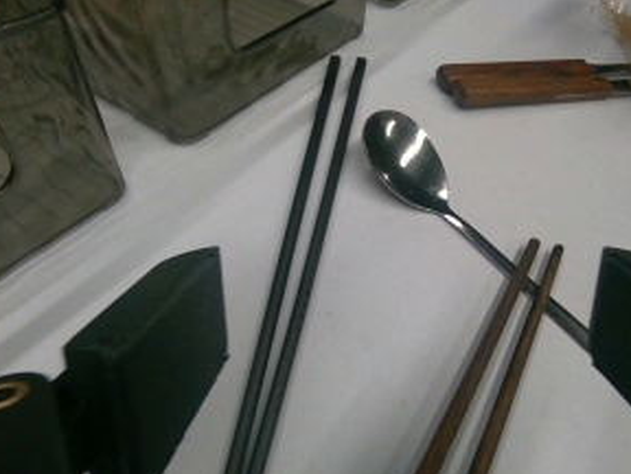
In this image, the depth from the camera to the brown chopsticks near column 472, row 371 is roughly 15.2 cm.
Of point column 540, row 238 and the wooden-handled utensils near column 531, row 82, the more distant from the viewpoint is the wooden-handled utensils near column 531, row 82.
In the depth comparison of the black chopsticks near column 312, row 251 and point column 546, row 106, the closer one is the black chopsticks near column 312, row 251.
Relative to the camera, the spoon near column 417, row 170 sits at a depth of 20.2 cm.
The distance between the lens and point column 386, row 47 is 28.9 cm.
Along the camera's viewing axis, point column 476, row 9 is 32.9 cm out.
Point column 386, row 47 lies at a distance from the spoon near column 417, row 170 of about 12.4 cm.
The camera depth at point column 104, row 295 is 17.4 cm.
